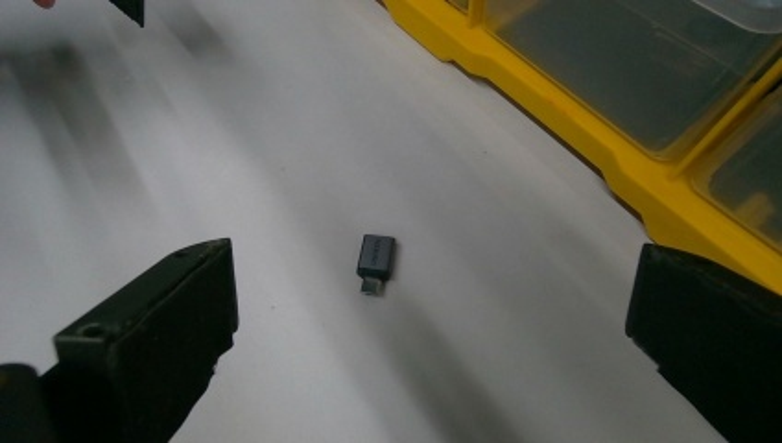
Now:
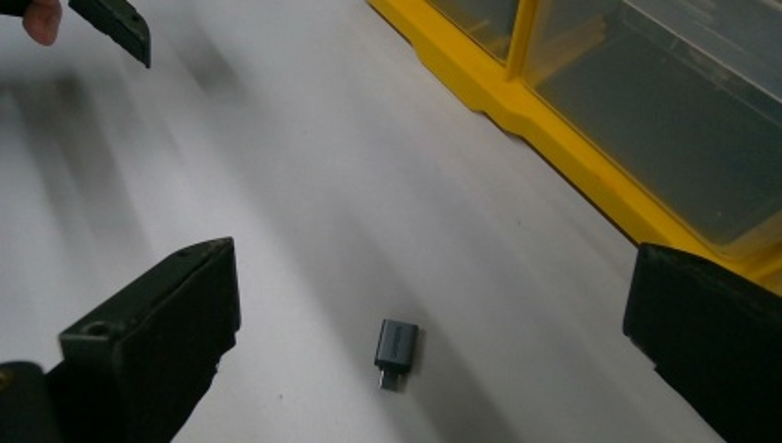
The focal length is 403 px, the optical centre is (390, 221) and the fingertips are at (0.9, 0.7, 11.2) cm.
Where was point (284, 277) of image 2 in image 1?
[274, 209]
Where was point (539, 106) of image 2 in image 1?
[499, 47]
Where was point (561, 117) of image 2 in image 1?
[518, 55]
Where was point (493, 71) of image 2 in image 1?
[457, 19]
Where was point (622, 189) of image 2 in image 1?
[570, 110]
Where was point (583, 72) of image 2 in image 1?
[539, 17]
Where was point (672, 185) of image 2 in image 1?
[611, 100]
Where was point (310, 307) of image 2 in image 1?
[297, 232]
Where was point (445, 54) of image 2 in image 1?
[414, 8]
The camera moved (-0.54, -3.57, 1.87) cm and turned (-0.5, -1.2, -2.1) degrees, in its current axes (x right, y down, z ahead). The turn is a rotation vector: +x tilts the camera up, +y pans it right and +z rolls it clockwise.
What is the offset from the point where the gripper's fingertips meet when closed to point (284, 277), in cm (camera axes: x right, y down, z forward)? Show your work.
Match in image 1: (274, 209)
Lens distortion: small
Without the rotation = (274, 209) rotated by (0.5, 1.2, 2.1) degrees = (284, 201)
Parallax in y = 201 - 277 = -76 px
Pixels from centre = 201 - 221 = -20 px
Depth = (focal length · move down - pixels from centre · move ahead) / parallax = (403 · (-3.57) - (-20) · 1.87) / (-76) = (-1438.71 - (-37.4)) / (-76) = -1401.31 / (-76) = 18.4 cm
Right of the camera = (x - centre x) · depth / focal length = (284 - 390) · 18.4 / 403 = -4.8 cm
Down from the camera = (y - centre y) · depth / focal length = (277 - 221) · 18.4 / 403 = 2.6 cm
Offset = (right, down, depth) - fingertips = (-4.8, 2.6, 18.4) - (0.9, 0.7, 11.2) = (-5.7, 1.9, 7.2) cm
Is that point where the fingertips would close? no
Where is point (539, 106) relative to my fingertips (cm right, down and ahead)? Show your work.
Match in image 1: (499, 47)
Lens distortion: small
Without the rotation = (499, 47) rotated by (0.5, 1.2, 2.1) degrees = (515, 46)
Parallax in y = 46 - 106 = -60 px
Pixels from centre = 46 - 221 = -175 px
Depth = (focal length · move down - pixels from centre · move ahead) / parallax = (403 · (-3.57) - (-175) · 1.87) / (-60) = (-1438.71 - (-327.25)) / (-60) = -1111.46 / (-60) = 18.5 cm
Right of the camera = (x - centre x) · depth / focal length = (539 - 390) · 18.5 / 403 = 6.8 cm
Down from the camera = (y - centre y) · depth / focal length = (106 - 221) · 18.5 / 403 = -5.3 cm
Offset = (right, down, depth) - fingertips = (6.8, -5.3, 18.5) - (0.9, 0.7, 11.2) = (5.9, -6.0, 7.3) cm
Is that point where the fingertips would close? no
